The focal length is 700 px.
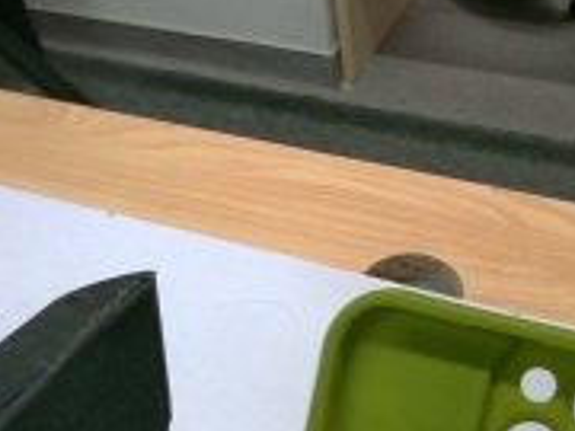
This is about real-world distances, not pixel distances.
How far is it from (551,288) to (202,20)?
1.43 m

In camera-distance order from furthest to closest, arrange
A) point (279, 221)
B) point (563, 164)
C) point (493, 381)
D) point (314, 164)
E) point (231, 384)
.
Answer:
point (563, 164)
point (314, 164)
point (279, 221)
point (231, 384)
point (493, 381)

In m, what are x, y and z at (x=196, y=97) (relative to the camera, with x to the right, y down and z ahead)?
(-0.194, -0.264, 1.643)

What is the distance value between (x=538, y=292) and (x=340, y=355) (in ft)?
0.61

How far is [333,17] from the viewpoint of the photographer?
1.48 m

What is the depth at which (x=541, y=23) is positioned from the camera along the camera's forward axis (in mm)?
1700

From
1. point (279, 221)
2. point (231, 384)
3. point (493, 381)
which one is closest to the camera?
point (493, 381)

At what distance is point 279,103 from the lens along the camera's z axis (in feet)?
5.20

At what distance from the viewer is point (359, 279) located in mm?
303

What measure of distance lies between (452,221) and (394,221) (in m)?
0.03

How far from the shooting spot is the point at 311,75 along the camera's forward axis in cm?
158.4

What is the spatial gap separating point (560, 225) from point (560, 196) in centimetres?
98.7

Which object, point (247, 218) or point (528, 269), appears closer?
point (528, 269)

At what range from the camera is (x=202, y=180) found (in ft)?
1.32

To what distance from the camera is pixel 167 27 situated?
1.69 metres

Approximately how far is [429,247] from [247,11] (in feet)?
4.26

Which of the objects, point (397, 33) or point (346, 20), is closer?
point (346, 20)

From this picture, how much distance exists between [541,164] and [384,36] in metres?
0.58

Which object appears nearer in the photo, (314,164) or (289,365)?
(289,365)

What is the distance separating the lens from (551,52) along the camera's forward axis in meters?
1.60

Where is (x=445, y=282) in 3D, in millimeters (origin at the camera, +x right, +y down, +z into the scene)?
(74, 31, 317)

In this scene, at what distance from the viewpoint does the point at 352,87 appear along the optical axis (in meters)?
1.59

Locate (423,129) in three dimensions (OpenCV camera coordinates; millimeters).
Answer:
(291, -183, 1455)
